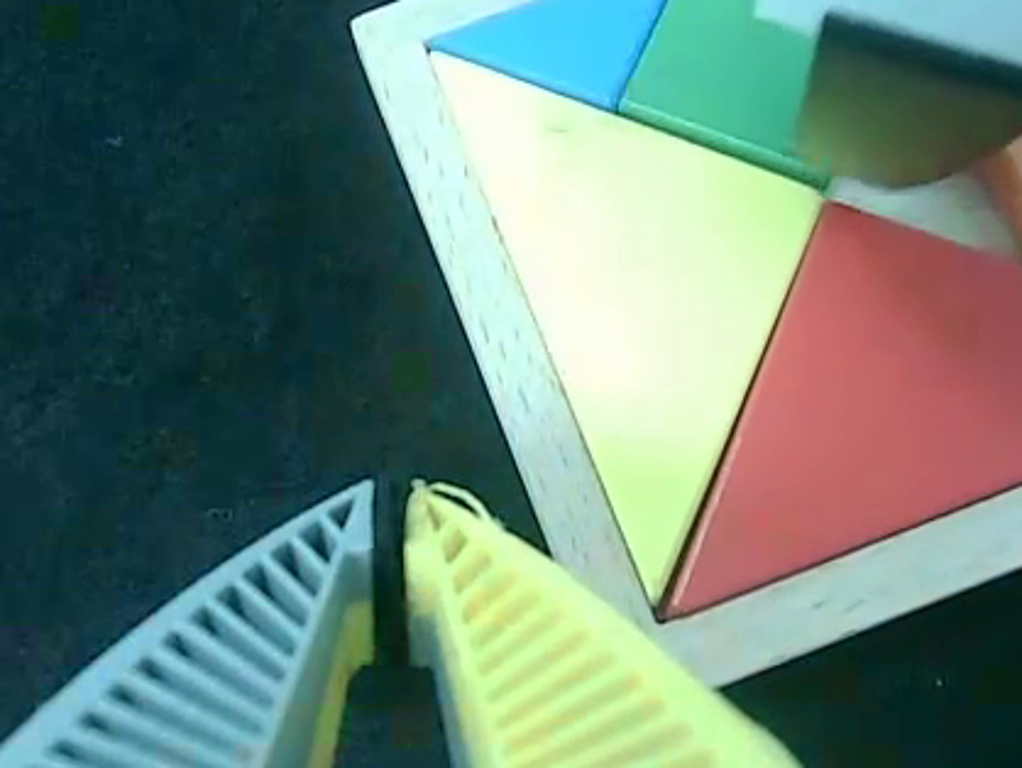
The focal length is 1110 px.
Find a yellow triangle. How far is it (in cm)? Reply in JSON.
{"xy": [641, 302], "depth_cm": 17.4}
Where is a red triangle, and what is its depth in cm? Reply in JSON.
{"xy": [959, 402], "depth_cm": 16.5}
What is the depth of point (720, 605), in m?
0.158
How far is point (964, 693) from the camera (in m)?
0.151
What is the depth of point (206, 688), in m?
0.098
